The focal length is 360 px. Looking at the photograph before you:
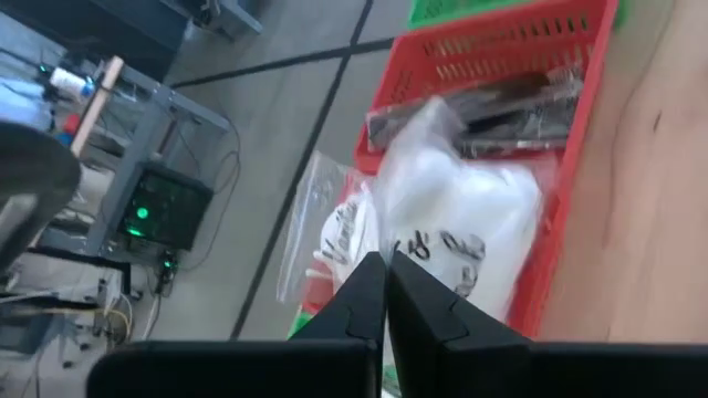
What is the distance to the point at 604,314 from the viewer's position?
18.4cm

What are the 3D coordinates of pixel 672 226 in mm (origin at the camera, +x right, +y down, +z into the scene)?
(158, 12, 178)

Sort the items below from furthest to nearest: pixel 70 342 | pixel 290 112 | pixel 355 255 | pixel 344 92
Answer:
pixel 70 342 → pixel 290 112 → pixel 344 92 → pixel 355 255

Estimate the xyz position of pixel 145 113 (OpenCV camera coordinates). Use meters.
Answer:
(-1.531, -0.647, 2.580)

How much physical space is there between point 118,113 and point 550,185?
3.461m

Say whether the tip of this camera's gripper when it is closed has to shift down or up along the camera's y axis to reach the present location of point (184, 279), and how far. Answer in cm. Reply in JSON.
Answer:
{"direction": "down", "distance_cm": 55.5}

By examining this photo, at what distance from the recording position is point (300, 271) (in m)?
0.227

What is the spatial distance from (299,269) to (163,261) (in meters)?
3.126

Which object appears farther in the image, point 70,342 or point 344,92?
point 70,342

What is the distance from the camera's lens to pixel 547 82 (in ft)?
0.744

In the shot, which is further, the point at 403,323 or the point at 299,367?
the point at 403,323

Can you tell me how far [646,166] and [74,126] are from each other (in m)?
2.866

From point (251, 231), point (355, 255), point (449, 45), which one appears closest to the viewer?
point (355, 255)

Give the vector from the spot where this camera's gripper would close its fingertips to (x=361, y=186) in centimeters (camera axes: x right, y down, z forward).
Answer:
(-0.7, -3.0, 12.9)

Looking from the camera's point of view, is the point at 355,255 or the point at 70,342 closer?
the point at 355,255

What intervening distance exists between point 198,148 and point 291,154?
1525 mm

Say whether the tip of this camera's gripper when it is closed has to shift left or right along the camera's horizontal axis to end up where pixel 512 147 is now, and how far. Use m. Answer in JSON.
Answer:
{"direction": "right", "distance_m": 0.081}

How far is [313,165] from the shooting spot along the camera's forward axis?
23.9 cm

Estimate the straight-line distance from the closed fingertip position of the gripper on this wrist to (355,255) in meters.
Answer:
0.096

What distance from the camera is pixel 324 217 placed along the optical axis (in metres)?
0.236

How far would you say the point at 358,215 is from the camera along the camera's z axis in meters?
0.217

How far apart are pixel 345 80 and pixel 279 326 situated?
140.1 centimetres

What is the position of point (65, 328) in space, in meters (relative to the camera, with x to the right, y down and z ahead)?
(-3.035, 1.322, 3.699)

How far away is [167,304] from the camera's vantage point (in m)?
2.715

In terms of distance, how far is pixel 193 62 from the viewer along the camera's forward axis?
4.409m

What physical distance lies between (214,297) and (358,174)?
7.613 ft

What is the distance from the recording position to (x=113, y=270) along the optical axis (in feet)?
11.442
